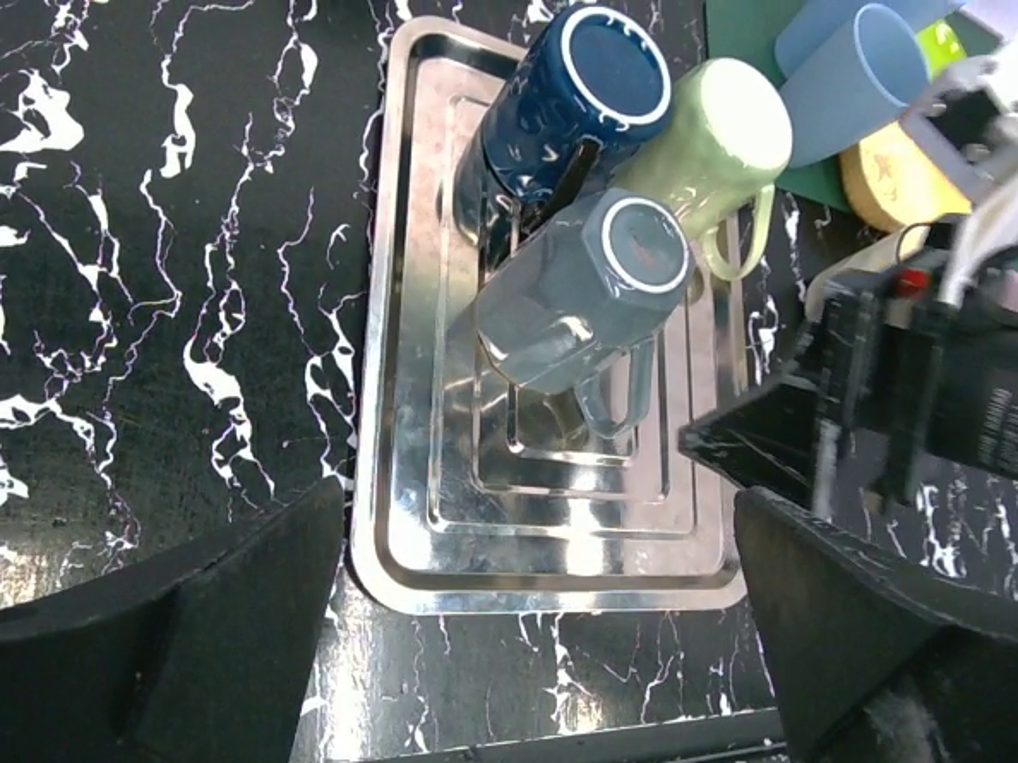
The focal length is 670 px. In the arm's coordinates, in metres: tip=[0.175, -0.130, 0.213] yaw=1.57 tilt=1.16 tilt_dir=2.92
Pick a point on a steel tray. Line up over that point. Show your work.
Steel tray: at (492, 506)
Going straight down, the gripper lands at: (361, 545)
Gap right in the image ~ 0.070 m
Gap up in the image ~ 0.024 m
Image right, in the arm's axes = (cos(yaw), sin(yaw)) = (cos(1.57), sin(1.57)) = (0.001, 1.000)
Image up, in the arm's axes = (-sin(yaw), cos(yaw)) = (-1.000, 0.001)
Move = gap right * image right + gap up * image up = 0.070 * (0.001, 1.000) + 0.024 * (-1.000, 0.001) = (-0.024, 0.070) m
New position = tip + move = (0.175, -0.130) + (-0.024, 0.070) = (0.151, -0.060) m
Length of the move = sqrt((-0.024)**2 + 0.070**2) = 0.074 m
Lined up to begin with (within 0.02 m)? 0.074 >= 0.02, so no
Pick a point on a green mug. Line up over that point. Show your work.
Green mug: at (722, 153)
Going straight down, the gripper lands at: (361, 545)
Gap right in the image ~ 0.169 m
Gap up in the image ~ 0.223 m
Image right, in the arm's axes = (cos(yaw), sin(yaw)) = (cos(1.57), sin(1.57)) = (0.001, 1.000)
Image up, in the arm's axes = (-sin(yaw), cos(yaw)) = (-1.000, 0.001)
Move = gap right * image right + gap up * image up = 0.169 * (0.001, 1.000) + 0.223 * (-1.000, 0.001) = (-0.223, 0.169) m
New position = tip + move = (0.175, -0.130) + (-0.223, 0.169) = (-0.048, 0.039) m
Length of the move = sqrt((-0.223)**2 + 0.169**2) = 0.280 m
Lined up to begin with (within 0.02 m)? 0.280 >= 0.02, so no
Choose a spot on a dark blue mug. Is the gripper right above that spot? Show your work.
Dark blue mug: at (588, 84)
Going straight down, the gripper lands at: (361, 545)
Gap right in the image ~ 0.082 m
Gap up in the image ~ 0.236 m
Image right, in the arm's axes = (cos(yaw), sin(yaw)) = (cos(1.57), sin(1.57)) = (0.001, 1.000)
Image up, in the arm's axes = (-sin(yaw), cos(yaw)) = (-1.000, 0.001)
Move = gap right * image right + gap up * image up = 0.082 * (0.001, 1.000) + 0.236 * (-1.000, 0.001) = (-0.236, 0.082) m
New position = tip + move = (0.175, -0.130) + (-0.236, 0.082) = (-0.061, -0.048) m
Length of the move = sqrt((-0.236)**2 + 0.082**2) = 0.250 m
Lined up (within 0.02 m)? 0.250 >= 0.02, so no
